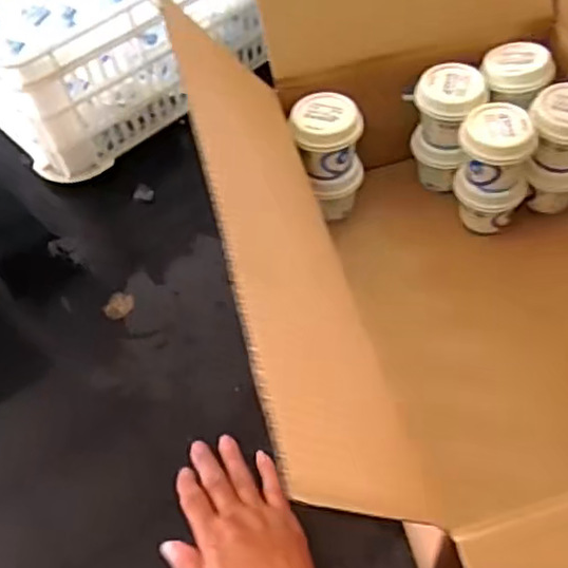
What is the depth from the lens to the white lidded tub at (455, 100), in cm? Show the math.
Edges: (451, 62), (451, 148)
True size parallel to the image plane ≈ 8.8 cm
Size in pixels = 148 − 62 = 86 px
Focal length ≈ 690 px
Depth = focal length × true size / size in pixels = 690 × 8.8 / 86 = 70.6 cm
